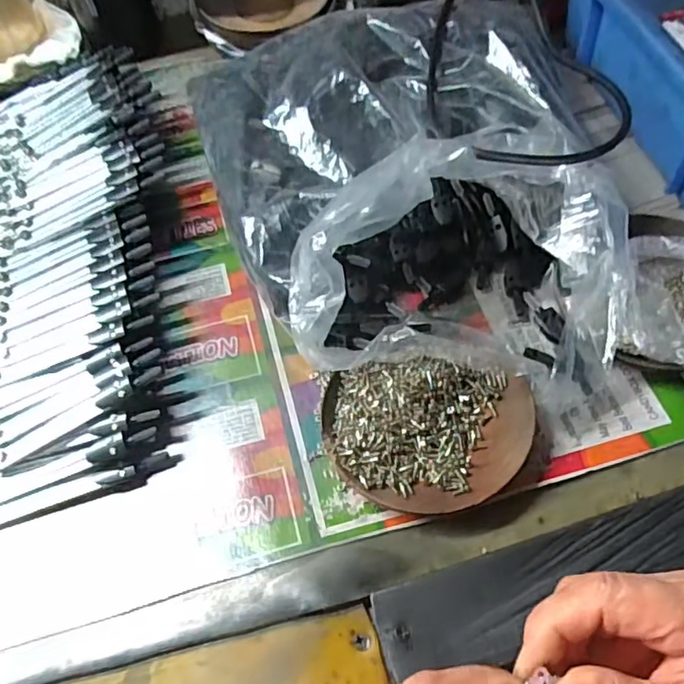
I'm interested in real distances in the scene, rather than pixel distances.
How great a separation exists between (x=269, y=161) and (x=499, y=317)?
18.4 centimetres

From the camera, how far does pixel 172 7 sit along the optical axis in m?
0.614

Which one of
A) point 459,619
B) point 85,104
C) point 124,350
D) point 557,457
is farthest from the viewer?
point 85,104

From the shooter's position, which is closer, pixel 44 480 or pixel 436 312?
pixel 44 480

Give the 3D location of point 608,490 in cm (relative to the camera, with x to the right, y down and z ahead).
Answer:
(14.5, 8.1, 29.9)

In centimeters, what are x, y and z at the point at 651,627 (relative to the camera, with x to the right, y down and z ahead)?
(10.6, 9.7, 18.1)

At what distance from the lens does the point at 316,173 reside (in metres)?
0.401

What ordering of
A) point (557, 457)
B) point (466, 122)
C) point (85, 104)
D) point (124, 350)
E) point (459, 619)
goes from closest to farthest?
point (459, 619) < point (557, 457) < point (124, 350) < point (466, 122) < point (85, 104)

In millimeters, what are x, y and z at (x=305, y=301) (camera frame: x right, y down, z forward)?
(-19, -20, 326)

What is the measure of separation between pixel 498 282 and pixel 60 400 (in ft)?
0.914

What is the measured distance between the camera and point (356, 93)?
40.9cm

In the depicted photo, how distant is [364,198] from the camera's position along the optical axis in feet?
1.089

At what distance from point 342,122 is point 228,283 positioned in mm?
131

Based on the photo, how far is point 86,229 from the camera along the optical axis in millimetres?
407

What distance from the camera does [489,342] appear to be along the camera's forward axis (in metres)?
0.341

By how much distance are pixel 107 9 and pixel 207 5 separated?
84mm

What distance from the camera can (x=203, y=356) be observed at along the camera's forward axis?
0.376m

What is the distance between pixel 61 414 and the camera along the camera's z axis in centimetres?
33.7

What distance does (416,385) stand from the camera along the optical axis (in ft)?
1.049

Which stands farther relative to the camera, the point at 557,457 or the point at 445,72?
the point at 445,72

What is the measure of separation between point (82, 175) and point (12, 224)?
60 millimetres

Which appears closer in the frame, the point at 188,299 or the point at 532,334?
the point at 532,334

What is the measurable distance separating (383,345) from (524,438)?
92mm
